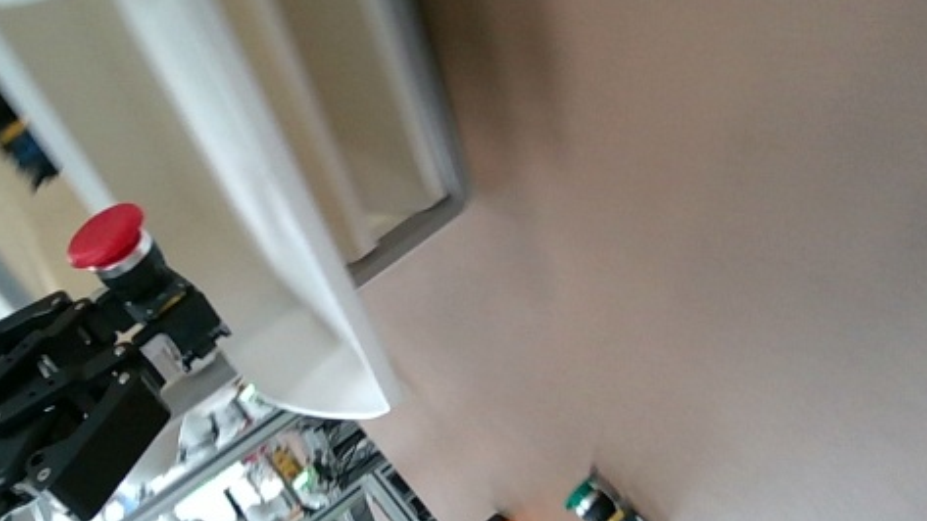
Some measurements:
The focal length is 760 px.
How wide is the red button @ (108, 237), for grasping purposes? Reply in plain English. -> To fit around the red button @ (108, 237), the fingers should spread 1.6 in.
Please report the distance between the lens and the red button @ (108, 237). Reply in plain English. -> From the lens, the red button @ (108, 237) is about 14.6 in away.
